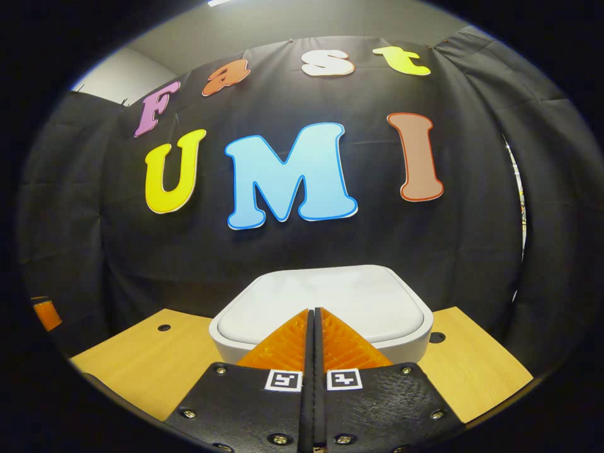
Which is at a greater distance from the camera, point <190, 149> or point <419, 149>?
point <190, 149>
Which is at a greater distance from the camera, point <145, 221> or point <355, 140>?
point <145, 221>
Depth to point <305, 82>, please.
approx. 47.8 cm
